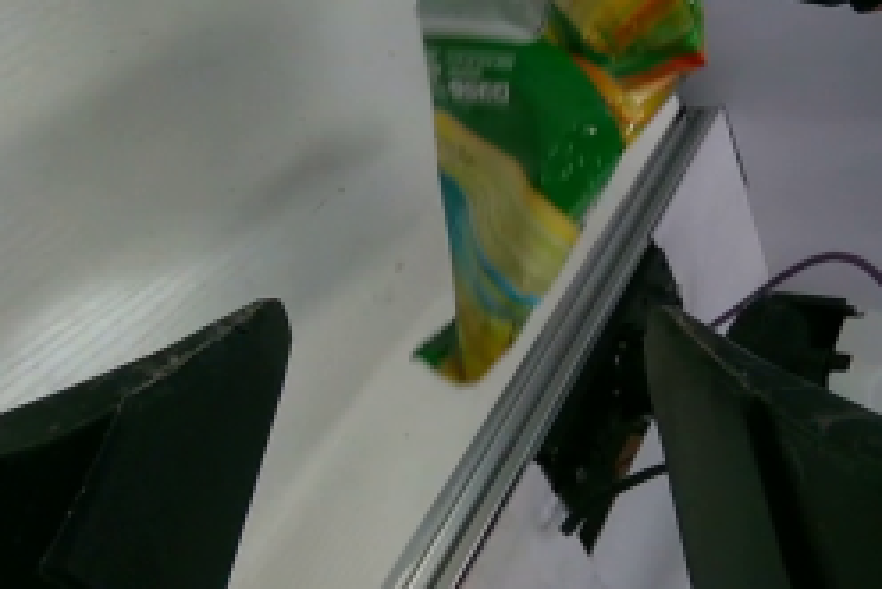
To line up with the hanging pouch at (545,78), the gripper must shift right.
